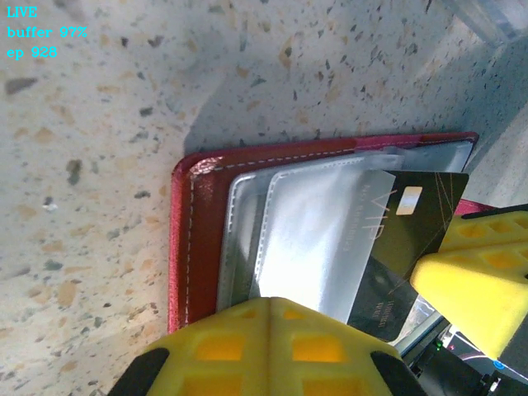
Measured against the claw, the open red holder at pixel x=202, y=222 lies left.
